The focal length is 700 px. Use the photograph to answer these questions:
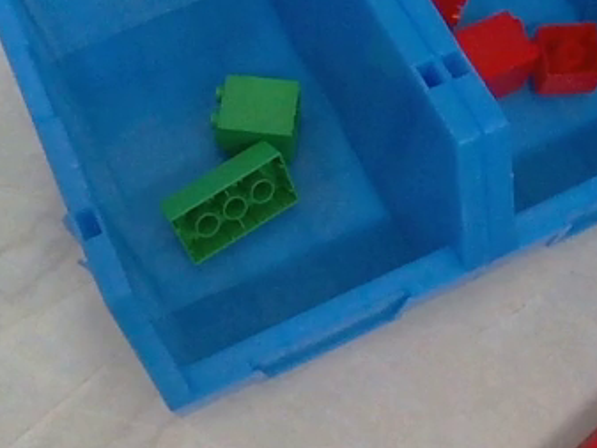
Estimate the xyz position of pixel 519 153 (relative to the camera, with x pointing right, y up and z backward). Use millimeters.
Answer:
(119, 38, -384)

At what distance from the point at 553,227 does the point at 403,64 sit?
0.335ft

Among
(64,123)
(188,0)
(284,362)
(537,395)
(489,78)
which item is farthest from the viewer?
(188,0)

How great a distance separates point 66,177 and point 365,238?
0.540 ft

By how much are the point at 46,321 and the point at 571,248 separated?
10.81 inches

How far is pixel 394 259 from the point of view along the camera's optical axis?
36.1 cm

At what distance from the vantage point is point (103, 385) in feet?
1.112

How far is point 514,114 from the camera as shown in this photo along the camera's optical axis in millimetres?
392

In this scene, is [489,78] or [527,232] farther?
[489,78]

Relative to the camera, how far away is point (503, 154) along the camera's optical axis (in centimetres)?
27.5

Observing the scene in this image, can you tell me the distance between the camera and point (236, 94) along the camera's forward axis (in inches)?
14.12

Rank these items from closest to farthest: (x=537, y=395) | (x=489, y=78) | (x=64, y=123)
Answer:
1. (x=64, y=123)
2. (x=537, y=395)
3. (x=489, y=78)

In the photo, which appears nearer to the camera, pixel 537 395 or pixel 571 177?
pixel 537 395

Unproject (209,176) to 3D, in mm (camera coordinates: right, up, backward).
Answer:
(-44, 23, -344)

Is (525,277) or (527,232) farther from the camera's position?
(525,277)

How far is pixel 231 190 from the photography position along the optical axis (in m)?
0.343

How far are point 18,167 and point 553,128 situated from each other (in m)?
0.295

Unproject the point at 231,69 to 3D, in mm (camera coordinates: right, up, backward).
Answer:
(-39, 87, -401)

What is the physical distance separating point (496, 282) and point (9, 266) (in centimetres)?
25.5

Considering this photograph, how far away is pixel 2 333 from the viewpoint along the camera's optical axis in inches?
13.69

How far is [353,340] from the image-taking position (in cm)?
34.9

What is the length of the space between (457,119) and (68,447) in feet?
0.770

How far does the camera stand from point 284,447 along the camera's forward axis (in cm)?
33.0
